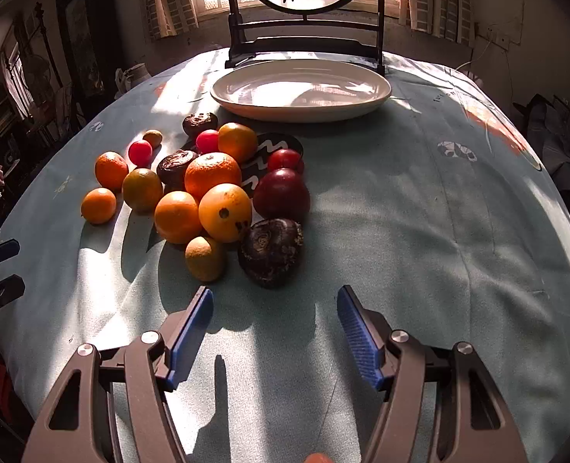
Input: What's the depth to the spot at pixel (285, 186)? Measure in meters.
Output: 0.153m.
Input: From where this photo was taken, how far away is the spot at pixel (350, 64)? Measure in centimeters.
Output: 33.3cm.
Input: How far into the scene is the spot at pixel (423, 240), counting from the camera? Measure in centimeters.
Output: 15.3cm.
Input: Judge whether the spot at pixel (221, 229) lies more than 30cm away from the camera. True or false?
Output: False.
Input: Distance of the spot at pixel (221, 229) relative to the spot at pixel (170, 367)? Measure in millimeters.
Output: 98mm.
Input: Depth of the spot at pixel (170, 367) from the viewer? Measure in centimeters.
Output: 6.0cm.
